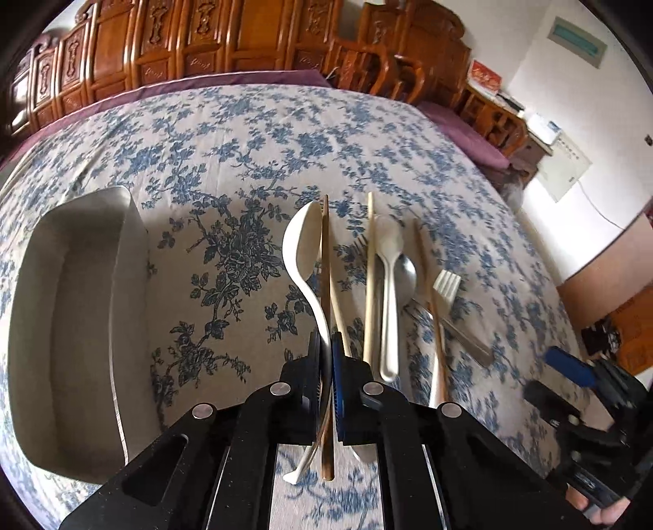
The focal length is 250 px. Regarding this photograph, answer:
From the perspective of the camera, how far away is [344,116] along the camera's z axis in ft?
1.242

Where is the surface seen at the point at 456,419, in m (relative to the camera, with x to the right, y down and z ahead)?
(0.040, 0.043, 0.060)

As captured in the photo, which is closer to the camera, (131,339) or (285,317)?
(131,339)

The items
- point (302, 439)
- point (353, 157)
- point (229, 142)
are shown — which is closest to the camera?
point (302, 439)

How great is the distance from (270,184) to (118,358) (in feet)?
0.697

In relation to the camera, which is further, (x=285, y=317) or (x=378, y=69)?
(x=378, y=69)

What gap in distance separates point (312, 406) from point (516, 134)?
1.383 m

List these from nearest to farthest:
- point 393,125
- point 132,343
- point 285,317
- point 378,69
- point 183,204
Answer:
point 132,343 → point 285,317 → point 183,204 → point 393,125 → point 378,69

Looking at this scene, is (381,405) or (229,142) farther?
(229,142)

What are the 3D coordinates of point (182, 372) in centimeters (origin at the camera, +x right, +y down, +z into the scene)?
(-9.7, 6.4, 14.0)

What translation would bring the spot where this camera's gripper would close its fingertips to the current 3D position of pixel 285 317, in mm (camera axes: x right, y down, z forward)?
(-29, -6, 48)

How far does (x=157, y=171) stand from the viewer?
0.224m

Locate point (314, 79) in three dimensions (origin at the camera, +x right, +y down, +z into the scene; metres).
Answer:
(-0.047, -0.790, 0.769)

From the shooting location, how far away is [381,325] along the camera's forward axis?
18.8 cm

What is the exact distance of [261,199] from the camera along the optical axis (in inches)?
9.04

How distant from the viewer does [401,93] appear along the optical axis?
656mm

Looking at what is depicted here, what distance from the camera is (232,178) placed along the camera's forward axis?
0.783 feet

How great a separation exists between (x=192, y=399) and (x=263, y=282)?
0.102 meters

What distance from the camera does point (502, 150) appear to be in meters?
0.905

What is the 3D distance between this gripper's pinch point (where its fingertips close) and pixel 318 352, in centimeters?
2.8

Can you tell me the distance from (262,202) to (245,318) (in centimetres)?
11.7

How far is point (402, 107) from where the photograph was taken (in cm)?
50.8

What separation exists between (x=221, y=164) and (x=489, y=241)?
0.355 meters

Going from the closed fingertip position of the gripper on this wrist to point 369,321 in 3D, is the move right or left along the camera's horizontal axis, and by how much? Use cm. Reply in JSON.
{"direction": "right", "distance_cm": 3.2}

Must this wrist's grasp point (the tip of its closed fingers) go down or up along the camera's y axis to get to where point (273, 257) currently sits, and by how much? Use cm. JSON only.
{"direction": "up", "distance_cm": 5.1}

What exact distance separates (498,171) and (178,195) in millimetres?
1216

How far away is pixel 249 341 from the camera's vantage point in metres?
0.164
